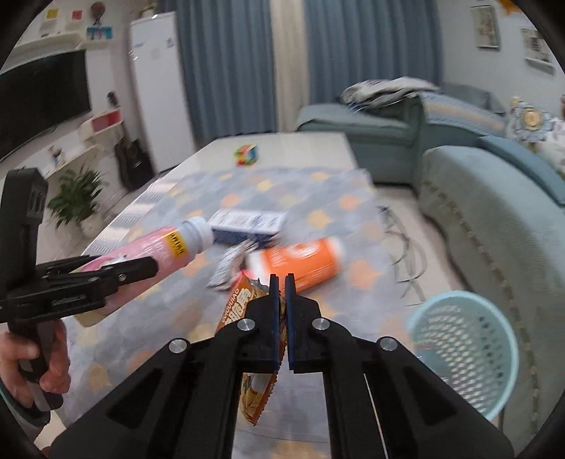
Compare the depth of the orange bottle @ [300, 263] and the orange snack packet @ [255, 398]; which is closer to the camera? Going with the orange snack packet.
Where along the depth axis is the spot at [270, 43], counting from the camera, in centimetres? Somewhere near 153.2 cm.
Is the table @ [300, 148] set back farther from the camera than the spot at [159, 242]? yes
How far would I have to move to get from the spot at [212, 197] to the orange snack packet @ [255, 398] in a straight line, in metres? The distance is about 0.485 m.
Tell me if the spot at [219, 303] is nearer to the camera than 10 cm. no
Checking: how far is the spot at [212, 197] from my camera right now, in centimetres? Looks like 51.5 cm.
